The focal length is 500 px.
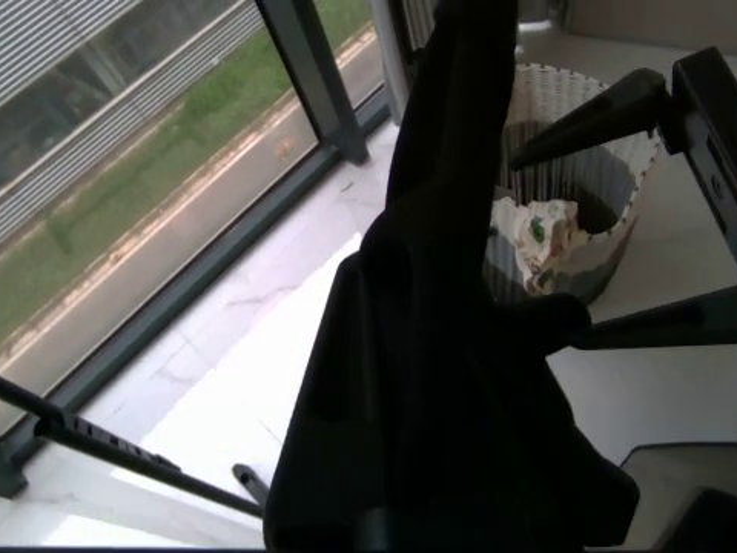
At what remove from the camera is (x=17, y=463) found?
2.923 ft

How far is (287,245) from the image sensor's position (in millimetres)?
1087

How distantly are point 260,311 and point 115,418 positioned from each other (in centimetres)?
34.9

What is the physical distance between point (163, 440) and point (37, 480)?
246mm

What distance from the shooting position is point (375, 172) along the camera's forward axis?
1.14 metres

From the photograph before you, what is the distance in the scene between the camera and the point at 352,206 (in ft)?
3.65

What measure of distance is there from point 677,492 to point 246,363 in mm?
721

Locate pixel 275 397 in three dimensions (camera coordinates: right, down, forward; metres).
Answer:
(-0.176, 0.227, 0.937)

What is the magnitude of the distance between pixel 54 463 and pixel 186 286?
41.4 cm

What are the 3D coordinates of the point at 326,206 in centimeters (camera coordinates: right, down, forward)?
(-9.5, -15.6, 111.9)

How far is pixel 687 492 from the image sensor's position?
0.70 meters

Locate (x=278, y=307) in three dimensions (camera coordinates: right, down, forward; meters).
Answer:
(-0.185, 0.065, 1.022)

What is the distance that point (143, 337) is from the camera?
1002mm

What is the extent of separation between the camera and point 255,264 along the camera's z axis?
1074 millimetres

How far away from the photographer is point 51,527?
855 millimetres

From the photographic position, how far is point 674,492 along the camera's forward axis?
2.317 feet

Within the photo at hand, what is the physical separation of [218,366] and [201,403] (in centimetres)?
7.7

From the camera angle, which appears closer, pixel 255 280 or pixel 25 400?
pixel 25 400

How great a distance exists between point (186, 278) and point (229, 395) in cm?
27.5

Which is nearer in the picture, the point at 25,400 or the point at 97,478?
the point at 25,400
